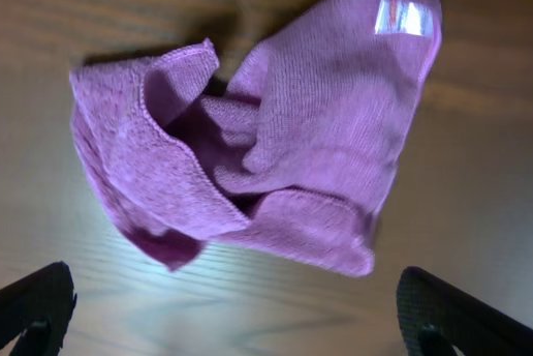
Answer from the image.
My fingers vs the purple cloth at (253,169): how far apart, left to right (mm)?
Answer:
For the purple cloth at (253,169): 13 mm to the right.
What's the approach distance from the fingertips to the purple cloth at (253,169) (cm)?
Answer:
Looks like 12.1 cm.
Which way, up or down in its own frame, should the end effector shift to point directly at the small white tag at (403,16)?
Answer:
In gripper coordinates, pointing straight at the small white tag at (403,16) requires the gripper to move up.
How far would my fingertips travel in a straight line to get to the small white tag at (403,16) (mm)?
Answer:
I'd put it at 175 mm.
